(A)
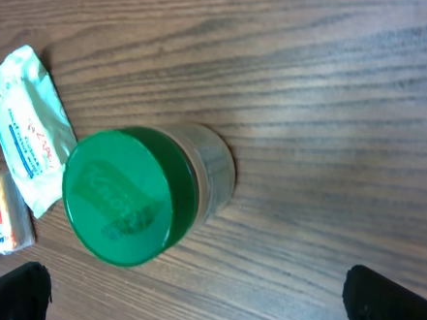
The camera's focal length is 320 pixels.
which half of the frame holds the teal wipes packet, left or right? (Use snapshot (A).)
left

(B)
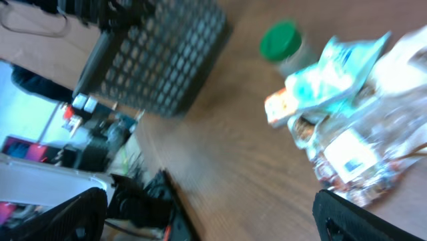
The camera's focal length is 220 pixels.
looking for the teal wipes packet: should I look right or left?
right

